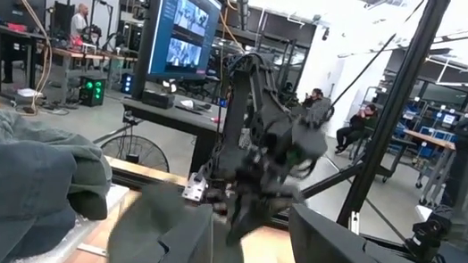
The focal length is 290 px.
Operator: How far must you still advance to be level with the hat seen at x=3, y=181 (meters)? A rough figure will do. Just the number.
Robot: 0.12
Operator: Right or left: which way to slide the gripper toward the hat seen at x=3, y=181?
Robot: left
